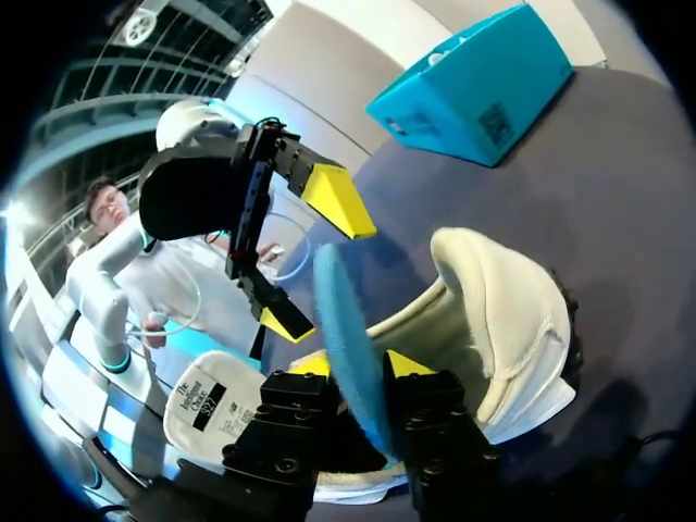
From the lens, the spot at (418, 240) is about 28.5 centimetres away.
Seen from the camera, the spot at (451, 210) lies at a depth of 26.0 centimetres.
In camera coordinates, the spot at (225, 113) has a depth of 110.4 centimetres.
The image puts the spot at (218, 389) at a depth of 10.4 centimetres.
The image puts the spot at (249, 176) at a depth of 13.8 centimetres.
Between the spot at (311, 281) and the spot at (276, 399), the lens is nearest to the spot at (276, 399).
